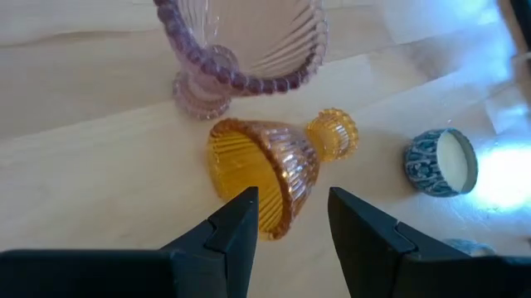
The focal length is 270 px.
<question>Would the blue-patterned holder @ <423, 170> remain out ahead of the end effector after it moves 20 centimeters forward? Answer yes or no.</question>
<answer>No.</answer>
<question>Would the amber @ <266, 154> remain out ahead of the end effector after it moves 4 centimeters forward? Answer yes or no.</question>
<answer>No.</answer>
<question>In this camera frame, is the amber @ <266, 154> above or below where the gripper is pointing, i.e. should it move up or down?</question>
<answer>up</answer>
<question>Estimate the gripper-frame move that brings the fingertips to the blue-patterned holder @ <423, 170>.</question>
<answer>Right 12.3 centimeters / down 3.8 centimeters / forward 11.4 centimeters.</answer>
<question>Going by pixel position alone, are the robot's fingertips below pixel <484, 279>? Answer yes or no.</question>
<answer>No.</answer>
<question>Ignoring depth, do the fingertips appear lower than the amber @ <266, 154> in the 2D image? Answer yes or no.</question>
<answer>Yes.</answer>
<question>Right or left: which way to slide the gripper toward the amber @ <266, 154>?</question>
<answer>left</answer>
